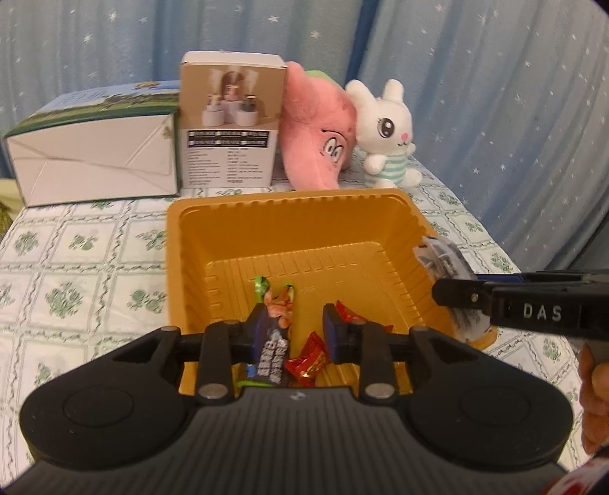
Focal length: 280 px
[request] Calculate the distance from the small product box at column 232, row 122 to the pink plush at column 320, row 133. [centimeters]
[reply] around 12.7 cm
[request] What is the distance between the white rabbit plush at column 385, row 126 and the orange tray at column 289, row 200, measured point to point (centimeters)?
[reply] around 20.2 cm
[request] Distance of the white rabbit plush at column 385, row 126 from the lens (centimeters)?
[reply] around 37.0 cm
[request] Checking: how far is the white-and-green carton at column 95, row 164 from my camera right now (centimeters)?
[reply] around 29.5 cm
[request] Okay, the pink plush at column 320, row 133 versus the orange tray at column 289, row 200: which one's closer to the camera?
[reply] the orange tray
